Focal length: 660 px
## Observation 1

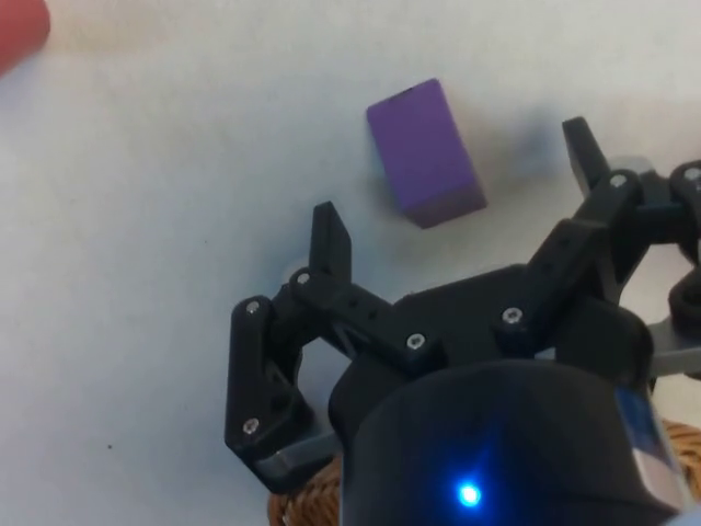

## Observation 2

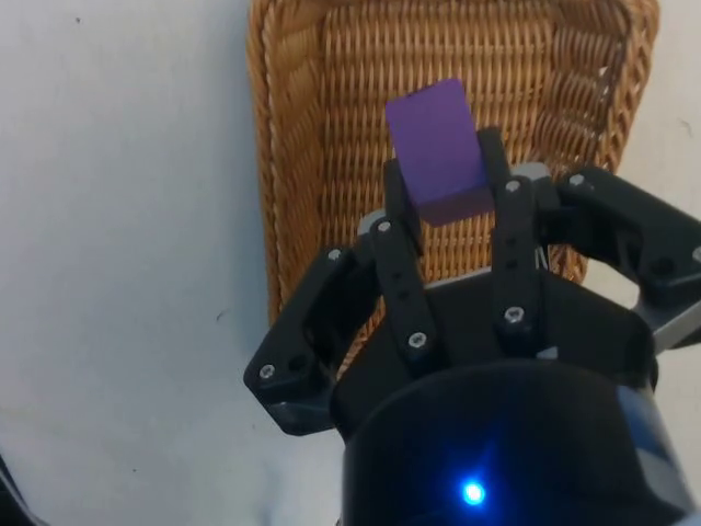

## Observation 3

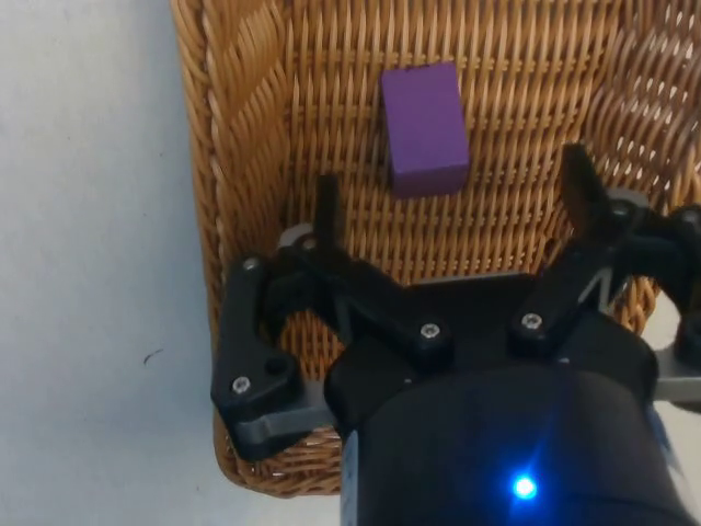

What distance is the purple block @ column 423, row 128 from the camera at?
25.9 centimeters.
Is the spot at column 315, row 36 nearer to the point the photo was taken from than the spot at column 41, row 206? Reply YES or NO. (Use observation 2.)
YES.
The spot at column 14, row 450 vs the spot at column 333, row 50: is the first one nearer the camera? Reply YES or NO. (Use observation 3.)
NO.
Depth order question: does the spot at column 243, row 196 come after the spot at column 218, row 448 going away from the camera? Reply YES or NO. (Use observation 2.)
NO.
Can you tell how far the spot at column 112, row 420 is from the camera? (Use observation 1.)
35.8 centimeters.
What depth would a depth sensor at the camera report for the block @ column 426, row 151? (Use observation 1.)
23.5 centimeters.
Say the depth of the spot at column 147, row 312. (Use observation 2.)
50.1 centimeters.
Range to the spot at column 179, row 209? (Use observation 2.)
44.7 centimeters.
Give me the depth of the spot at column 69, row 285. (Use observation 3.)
34.4 centimeters.
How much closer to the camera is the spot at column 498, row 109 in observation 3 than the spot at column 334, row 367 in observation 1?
5.0 centimeters.
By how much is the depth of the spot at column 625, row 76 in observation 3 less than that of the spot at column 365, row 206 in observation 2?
15.8 centimeters.
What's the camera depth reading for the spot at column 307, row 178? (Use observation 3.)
29.4 centimeters.
